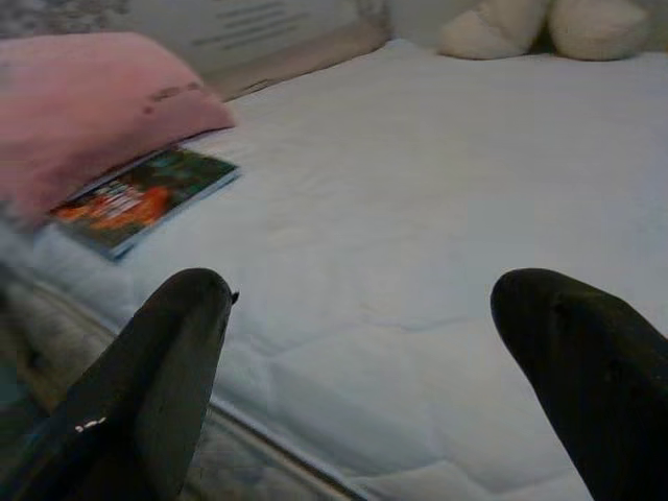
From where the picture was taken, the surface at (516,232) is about 418 millimeters away.
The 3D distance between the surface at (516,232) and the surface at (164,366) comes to 410 millimeters.
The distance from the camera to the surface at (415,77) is 948 millimeters.
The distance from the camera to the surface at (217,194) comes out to 534 millimeters.
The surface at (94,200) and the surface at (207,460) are 355 millimeters apart.
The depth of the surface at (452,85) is 876 millimeters.
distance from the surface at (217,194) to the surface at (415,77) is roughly 617 millimeters
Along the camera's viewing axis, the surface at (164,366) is 65 millimeters out.
